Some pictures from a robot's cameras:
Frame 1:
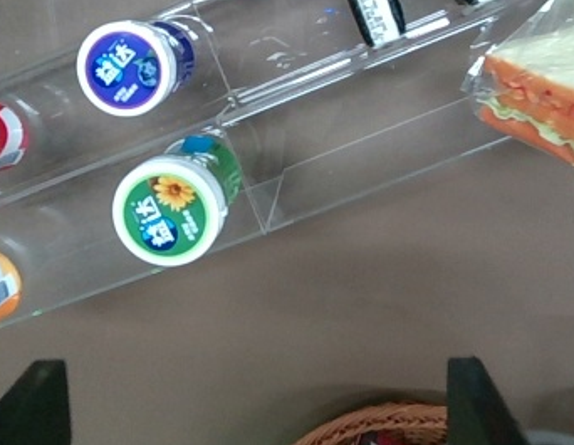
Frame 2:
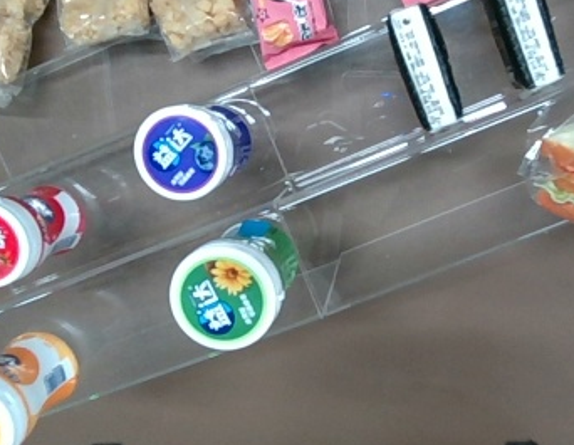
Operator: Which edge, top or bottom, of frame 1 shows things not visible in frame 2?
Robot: bottom
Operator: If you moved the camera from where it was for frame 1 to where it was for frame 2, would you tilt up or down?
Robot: up
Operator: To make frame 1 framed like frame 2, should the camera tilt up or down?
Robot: up
